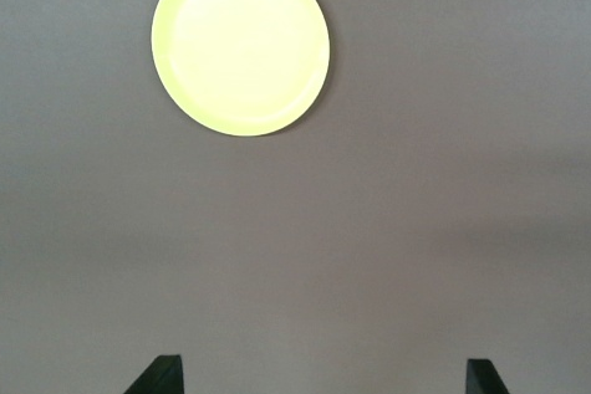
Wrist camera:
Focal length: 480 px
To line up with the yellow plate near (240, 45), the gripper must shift left.
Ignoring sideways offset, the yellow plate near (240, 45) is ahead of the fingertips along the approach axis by 37cm.
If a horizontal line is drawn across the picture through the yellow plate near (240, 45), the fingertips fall below it.
